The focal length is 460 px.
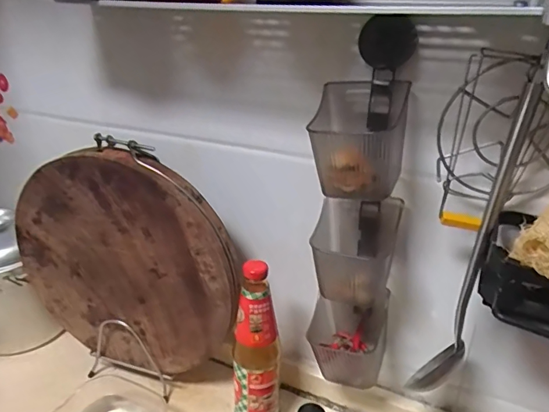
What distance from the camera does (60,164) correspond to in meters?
0.67

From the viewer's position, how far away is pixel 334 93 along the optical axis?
553 mm

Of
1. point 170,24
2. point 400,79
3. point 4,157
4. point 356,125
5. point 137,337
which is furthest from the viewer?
point 4,157

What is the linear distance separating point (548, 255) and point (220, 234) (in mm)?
393

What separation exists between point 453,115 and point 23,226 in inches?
26.42

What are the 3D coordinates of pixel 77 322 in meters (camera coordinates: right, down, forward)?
(-0.342, 0.201, 0.797)

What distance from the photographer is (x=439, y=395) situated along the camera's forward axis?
2.195 feet

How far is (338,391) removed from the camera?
74.1 centimetres

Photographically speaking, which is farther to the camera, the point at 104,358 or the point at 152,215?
the point at 104,358

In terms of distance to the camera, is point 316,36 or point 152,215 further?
point 152,215

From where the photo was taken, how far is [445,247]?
2.047ft

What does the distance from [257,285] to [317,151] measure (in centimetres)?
20.5

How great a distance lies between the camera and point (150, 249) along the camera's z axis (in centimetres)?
65.9

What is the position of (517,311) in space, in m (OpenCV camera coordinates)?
(0.232, 0.101, 0.438)

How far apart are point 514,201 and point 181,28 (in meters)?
0.50

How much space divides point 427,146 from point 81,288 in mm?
574

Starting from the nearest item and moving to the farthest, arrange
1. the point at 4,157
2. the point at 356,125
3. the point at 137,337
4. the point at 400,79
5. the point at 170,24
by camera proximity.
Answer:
the point at 400,79, the point at 356,125, the point at 170,24, the point at 137,337, the point at 4,157

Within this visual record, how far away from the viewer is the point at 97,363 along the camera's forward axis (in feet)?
2.69

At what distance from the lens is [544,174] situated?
1.639 feet

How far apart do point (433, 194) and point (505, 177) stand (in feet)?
0.38

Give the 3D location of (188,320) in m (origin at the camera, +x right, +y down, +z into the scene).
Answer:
(-0.130, 0.173, 0.693)

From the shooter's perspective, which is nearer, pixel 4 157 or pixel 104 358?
pixel 104 358

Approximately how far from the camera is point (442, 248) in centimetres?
62.4
